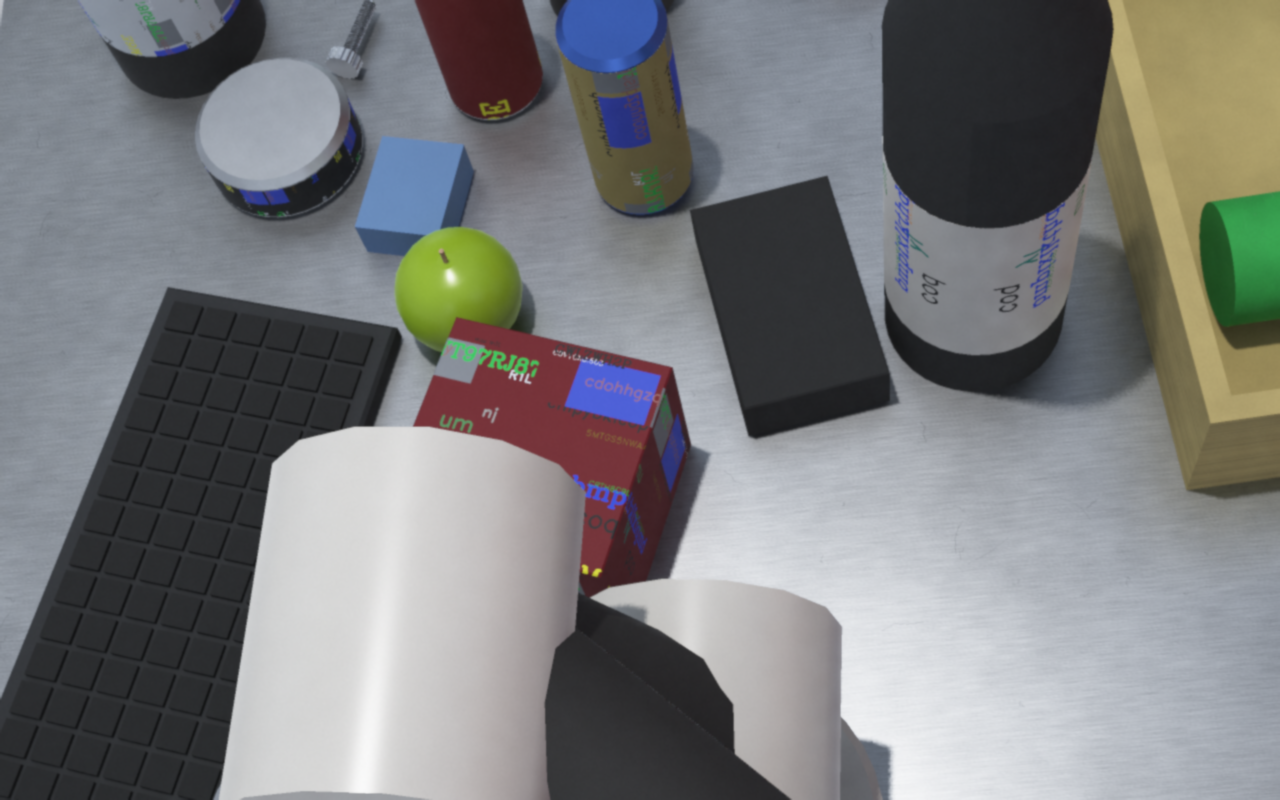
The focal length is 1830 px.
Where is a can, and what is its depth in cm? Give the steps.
Position in the image: (279, 137)
Endpoints: (239, 70), (320, 204)
Apparent size = sqrt((320 - 239)^2 + (204 - 70)^2) = 157 px
Physical size: about 8.7 cm
Distance = focal length * physical size / apparent size = 1830 * 8.7 / 157 = 101.4 cm
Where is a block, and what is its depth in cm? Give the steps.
Position in the image: (412, 193)
Endpoints: (398, 255), (430, 141)
Apparent size = sqrt((430 - 398)^2 + (255 - 141)^2) = 118 px
Physical size: about 6.3 cm
Distance = focal length * physical size / apparent size = 1830 * 6.3 / 118 = 97.7 cm
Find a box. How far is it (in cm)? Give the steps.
Position in the image: (790, 306)
Endpoints: (761, 192), (822, 417)
Apparent size = sqrt((822 - 761)^2 + (417 - 192)^2) = 233 px
Physical size: about 12.0 cm
Distance = focal length * physical size / apparent size = 1830 * 12.0 / 233 = 94.2 cm
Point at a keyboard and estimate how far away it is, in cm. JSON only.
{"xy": [175, 549], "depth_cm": 89.7}
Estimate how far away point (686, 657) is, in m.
0.660
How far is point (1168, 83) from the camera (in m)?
0.955
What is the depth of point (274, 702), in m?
0.548
